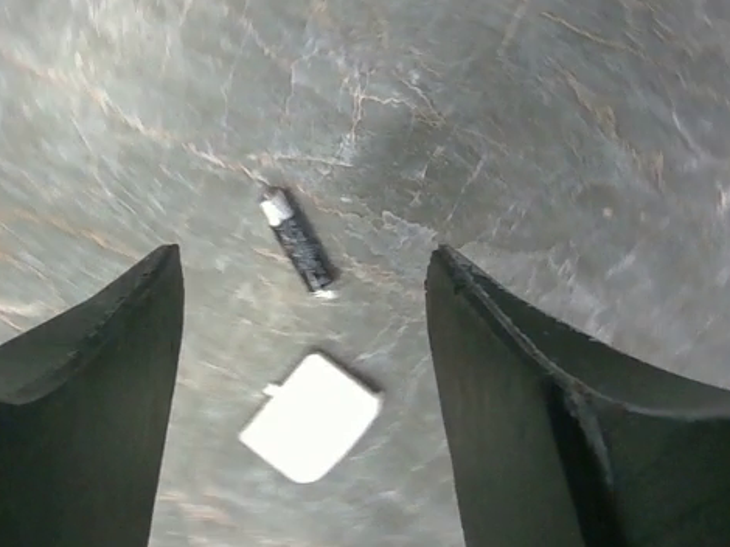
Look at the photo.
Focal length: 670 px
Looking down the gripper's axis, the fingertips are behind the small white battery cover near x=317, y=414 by 0.5 inches.
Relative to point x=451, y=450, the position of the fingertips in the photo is higher.
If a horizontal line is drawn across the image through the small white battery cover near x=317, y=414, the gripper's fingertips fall above it.
